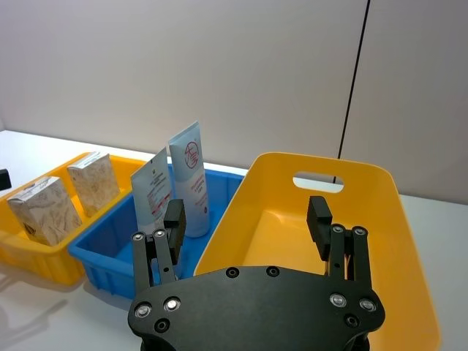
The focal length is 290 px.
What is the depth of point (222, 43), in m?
0.533
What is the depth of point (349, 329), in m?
0.098
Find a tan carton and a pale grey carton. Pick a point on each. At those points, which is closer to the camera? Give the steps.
Tan carton: pixel (94, 182), depth ≈ 46.7 cm
Pale grey carton: pixel (45, 211), depth ≈ 37.5 cm
Compare the depths: 37.5 < 46.7
Answer: pale grey carton
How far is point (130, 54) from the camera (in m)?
0.603
